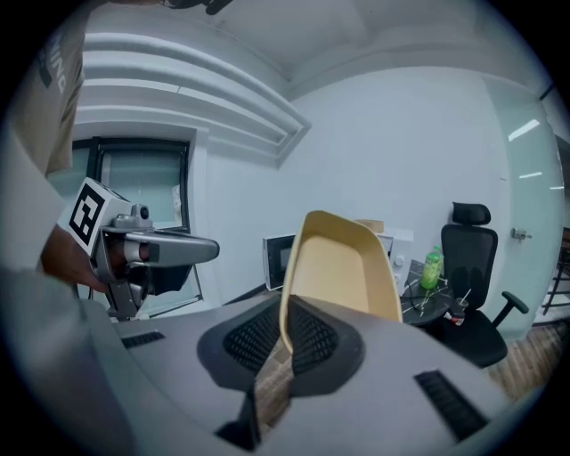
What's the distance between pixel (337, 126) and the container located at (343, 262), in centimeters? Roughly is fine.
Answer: 149
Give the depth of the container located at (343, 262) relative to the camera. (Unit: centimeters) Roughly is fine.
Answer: 17
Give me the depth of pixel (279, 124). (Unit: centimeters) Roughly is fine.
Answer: 126
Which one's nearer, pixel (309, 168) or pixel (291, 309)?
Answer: pixel (291, 309)
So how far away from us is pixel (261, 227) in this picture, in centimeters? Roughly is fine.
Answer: 153
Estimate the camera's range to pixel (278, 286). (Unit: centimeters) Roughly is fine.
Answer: 58
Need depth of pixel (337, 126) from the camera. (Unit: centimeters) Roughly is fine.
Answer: 112
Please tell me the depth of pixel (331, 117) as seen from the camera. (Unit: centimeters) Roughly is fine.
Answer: 113
